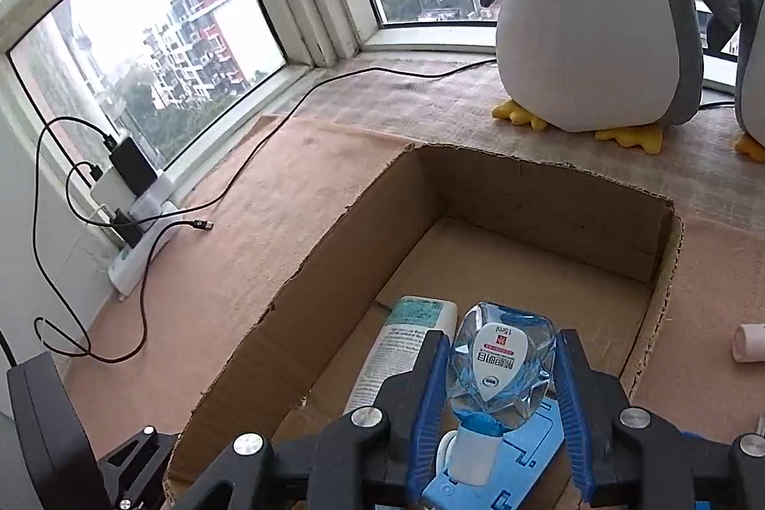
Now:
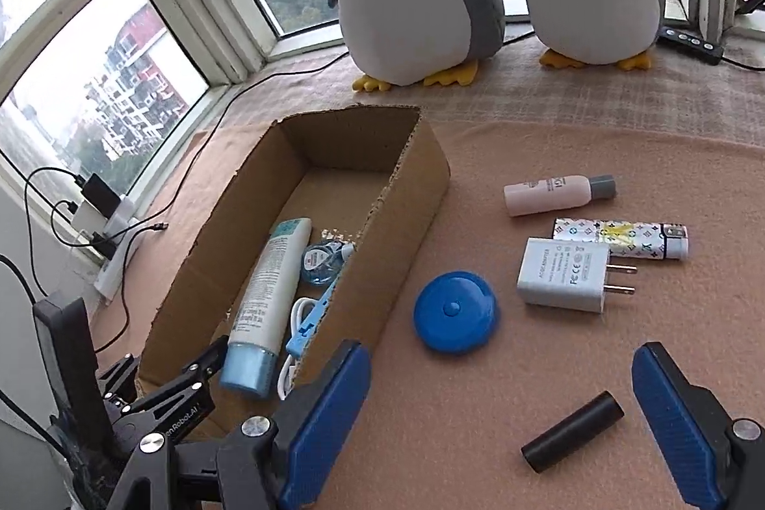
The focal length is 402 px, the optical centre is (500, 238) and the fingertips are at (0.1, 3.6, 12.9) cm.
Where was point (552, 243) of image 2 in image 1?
out of view
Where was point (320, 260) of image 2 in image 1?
[501, 386]
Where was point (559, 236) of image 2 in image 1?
out of view
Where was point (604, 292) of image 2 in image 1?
out of view
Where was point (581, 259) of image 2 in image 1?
out of view
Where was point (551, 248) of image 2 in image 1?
out of view
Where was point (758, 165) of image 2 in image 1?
out of view
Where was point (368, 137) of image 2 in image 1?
[555, 207]
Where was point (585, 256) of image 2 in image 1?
out of view
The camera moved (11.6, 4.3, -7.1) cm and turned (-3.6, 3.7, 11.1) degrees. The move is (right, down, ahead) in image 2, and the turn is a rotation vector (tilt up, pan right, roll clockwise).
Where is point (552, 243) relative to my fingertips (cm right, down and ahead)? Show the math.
Match in image 1: out of view, so can't triangulate
Estimated depth ≈ 22.3 cm
Right of the camera = (x - centre x) * depth / focal length = (552 - 500) * 22.3 / 402 = 2.9 cm
Down from the camera = (y - centre y) * depth / focal length = (243 - 238) * 22.3 / 402 = 0.3 cm
Offset = (right, down, depth) - fingertips = (2.9, 0.3, 22.3) - (0.1, 3.6, 12.9) = (2.8, -3.3, 9.4) cm
Between the fingers? no
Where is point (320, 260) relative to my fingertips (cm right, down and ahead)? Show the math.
Match in image 1: (501, 386)
Lens distortion: too large to triangulate
Estimated depth ≈ 25.8 cm
Right of the camera ≈ -12.4 cm
Down from the camera ≈ 1.6 cm
Offset = (right, down, depth) - fingertips = (-12.4, 1.6, 25.8) - (0.1, 3.6, 12.9) = (-12.5, -2.0, 12.9) cm
Between the fingers? no
